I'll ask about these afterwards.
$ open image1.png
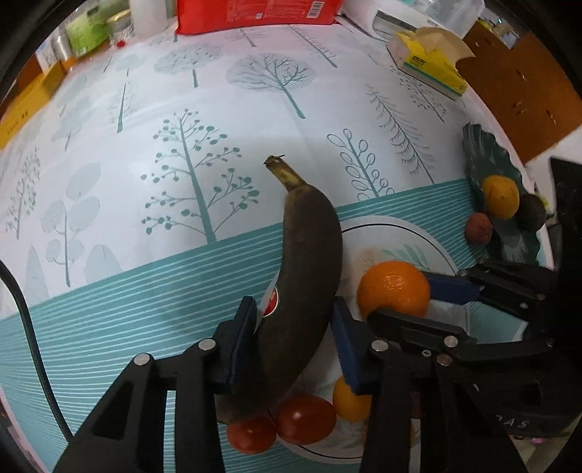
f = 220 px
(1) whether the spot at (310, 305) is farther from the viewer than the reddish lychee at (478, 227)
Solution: no
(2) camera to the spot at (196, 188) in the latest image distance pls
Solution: roughly 14.0 centimeters
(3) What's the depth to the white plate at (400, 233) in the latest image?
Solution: roughly 16.1 centimeters
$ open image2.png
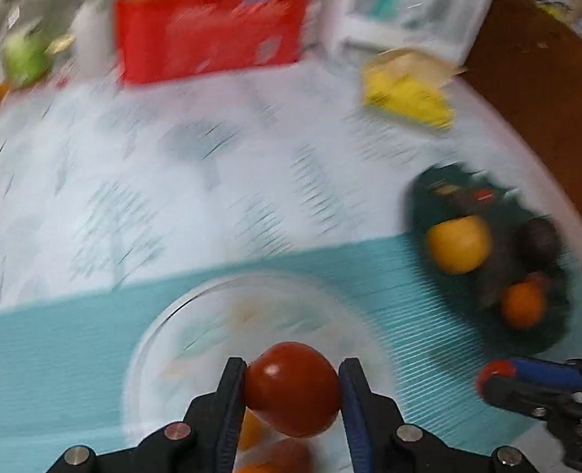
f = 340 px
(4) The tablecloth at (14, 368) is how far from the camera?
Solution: roughly 18.6 centimeters
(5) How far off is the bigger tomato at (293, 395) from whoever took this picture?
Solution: roughly 10.1 centimeters
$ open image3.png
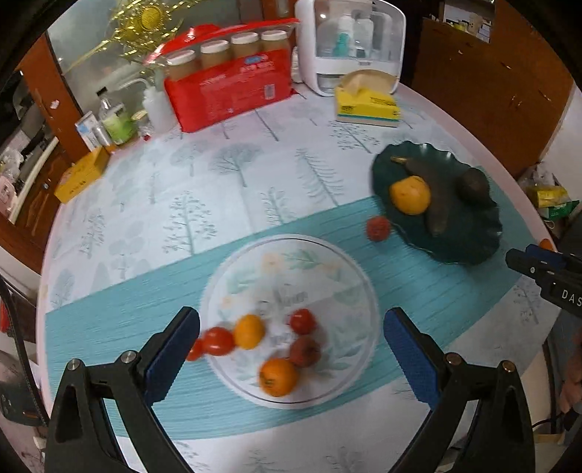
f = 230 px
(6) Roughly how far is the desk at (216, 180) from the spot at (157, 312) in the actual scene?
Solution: roughly 22.3 centimeters
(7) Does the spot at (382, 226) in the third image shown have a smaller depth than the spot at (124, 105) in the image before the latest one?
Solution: yes
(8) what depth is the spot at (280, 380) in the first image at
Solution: roughly 9.1 centimeters
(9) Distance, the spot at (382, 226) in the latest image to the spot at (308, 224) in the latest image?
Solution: roughly 9.5 centimeters
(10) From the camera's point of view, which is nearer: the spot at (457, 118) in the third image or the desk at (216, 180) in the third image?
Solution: the desk at (216, 180) in the third image
